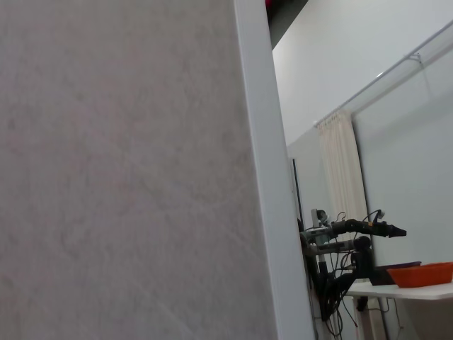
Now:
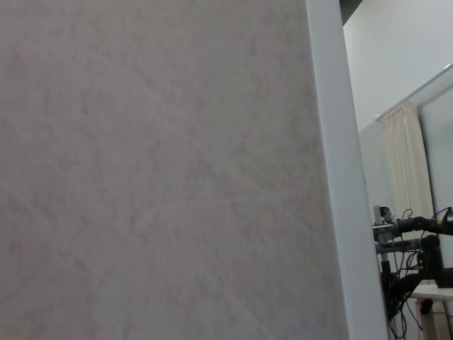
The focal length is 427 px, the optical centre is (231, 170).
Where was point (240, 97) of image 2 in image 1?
[173, 112]
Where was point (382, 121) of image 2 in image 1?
[319, 127]
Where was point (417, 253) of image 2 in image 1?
[351, 253]
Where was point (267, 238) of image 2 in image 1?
[200, 249]
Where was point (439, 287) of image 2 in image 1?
[373, 284]
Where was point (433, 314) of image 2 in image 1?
[368, 310]
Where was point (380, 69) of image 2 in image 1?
[317, 77]
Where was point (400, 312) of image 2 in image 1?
[336, 310]
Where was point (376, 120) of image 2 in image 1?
[314, 126]
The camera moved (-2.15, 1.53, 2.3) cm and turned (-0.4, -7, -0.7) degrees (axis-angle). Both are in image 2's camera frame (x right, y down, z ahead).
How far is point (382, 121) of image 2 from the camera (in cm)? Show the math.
Match in image 1: (319, 127)
Lens distortion: small
Without the rotation = (319, 127) rotated by (0.4, 7, 0.7) degrees = (376, 124)
Parallax in x = 376 − 382 = -6 px, too small to triangulate
Depth ≈ 280.1 cm
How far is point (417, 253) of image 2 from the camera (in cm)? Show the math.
Match in image 1: (351, 253)
Lens distortion: small
Without the rotation = (351, 253) rotated by (0.4, 7, 0.7) degrees = (408, 255)
Parallax in x = 408 − 417 = -9 px, too small to triangulate
Depth ≈ 166.5 cm
